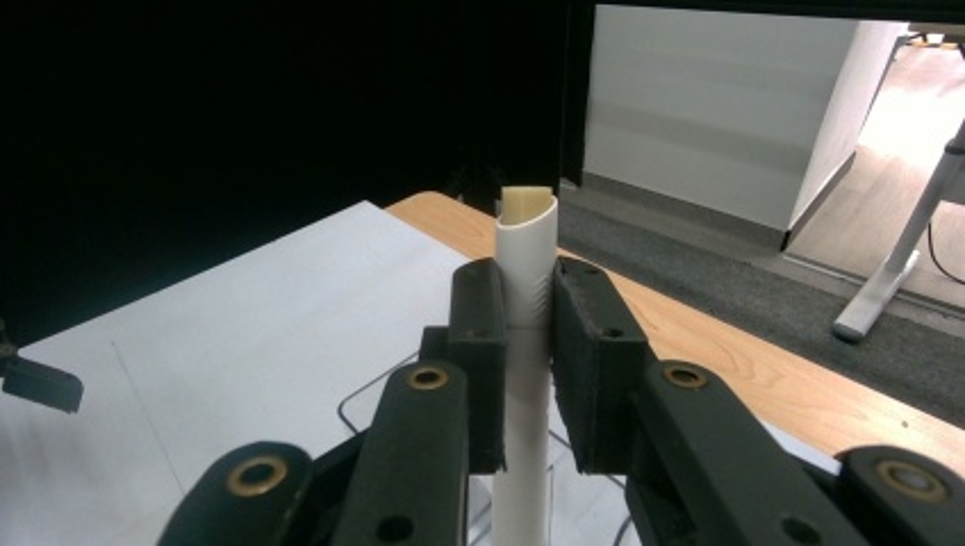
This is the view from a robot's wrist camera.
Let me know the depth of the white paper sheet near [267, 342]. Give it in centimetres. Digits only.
41.8

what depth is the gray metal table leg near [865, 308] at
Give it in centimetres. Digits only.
124.1

